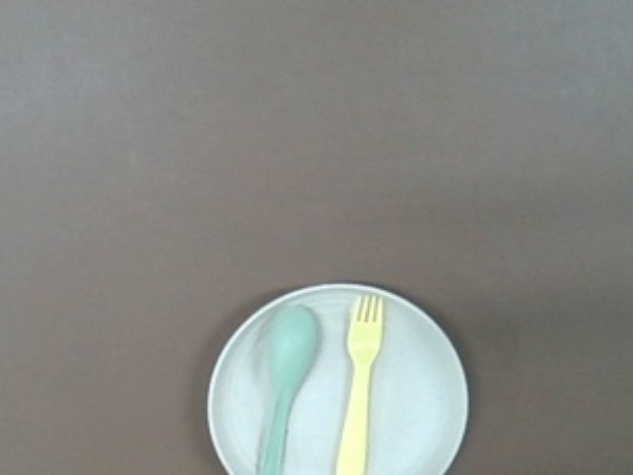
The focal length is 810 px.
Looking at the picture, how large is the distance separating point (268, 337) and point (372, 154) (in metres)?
0.160

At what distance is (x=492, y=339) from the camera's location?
0.649 metres

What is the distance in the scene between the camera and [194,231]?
2.018 ft

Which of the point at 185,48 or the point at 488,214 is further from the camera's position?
the point at 488,214

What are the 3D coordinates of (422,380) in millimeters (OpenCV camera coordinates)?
(82, 114, 645)

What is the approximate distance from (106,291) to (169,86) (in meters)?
0.164

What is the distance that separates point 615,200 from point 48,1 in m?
0.447

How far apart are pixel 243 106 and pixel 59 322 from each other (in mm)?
220

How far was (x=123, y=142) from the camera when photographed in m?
0.600

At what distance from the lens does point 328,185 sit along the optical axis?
24.41 inches

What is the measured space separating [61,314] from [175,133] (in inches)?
6.58

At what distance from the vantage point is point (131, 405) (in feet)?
2.065

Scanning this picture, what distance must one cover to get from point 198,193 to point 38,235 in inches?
5.04

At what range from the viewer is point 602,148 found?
0.635 meters

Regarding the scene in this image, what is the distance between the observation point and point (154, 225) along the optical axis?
0.611 metres

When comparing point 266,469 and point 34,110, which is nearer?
point 34,110

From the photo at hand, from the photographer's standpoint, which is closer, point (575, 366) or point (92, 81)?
point (92, 81)

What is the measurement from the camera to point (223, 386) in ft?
2.065

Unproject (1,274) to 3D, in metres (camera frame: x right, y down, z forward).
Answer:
(-0.246, 0.029, 0.604)

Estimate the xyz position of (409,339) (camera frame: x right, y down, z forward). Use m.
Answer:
(0.072, 0.081, 0.639)

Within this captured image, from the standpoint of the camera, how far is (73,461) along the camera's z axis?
0.631 m
